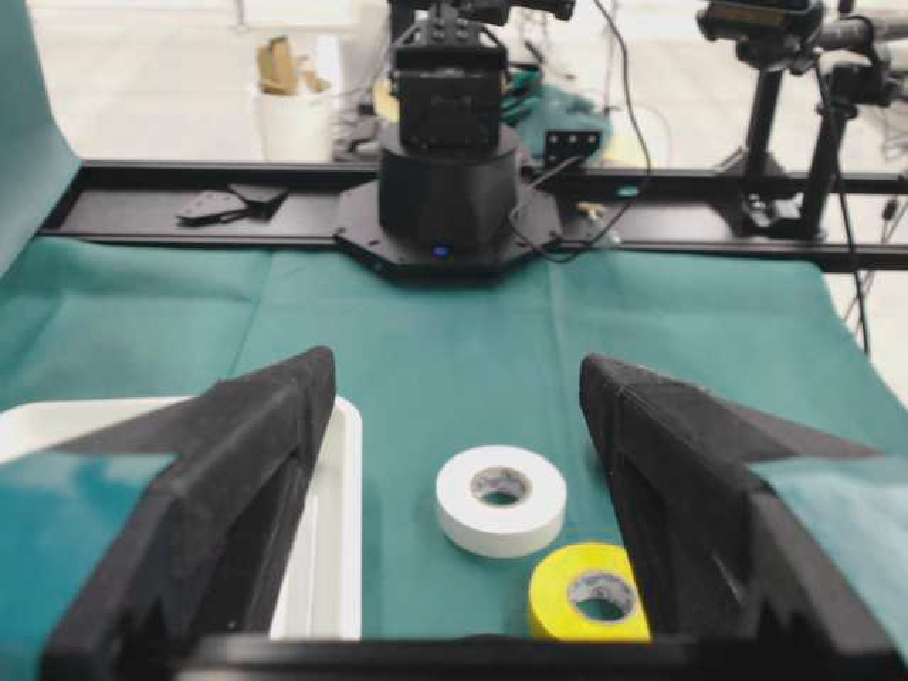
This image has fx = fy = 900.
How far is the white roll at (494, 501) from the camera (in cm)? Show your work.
Physical size ≈ 7.3 cm
Edges: (437, 501), (565, 501)
Size in the image = 565 − 437 = 128 px
Depth = focal length × physical size / size in the image = 900 × 7.3 / 128 = 51.3 cm
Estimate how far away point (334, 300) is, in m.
0.759
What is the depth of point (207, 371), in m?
0.664
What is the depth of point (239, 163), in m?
0.963
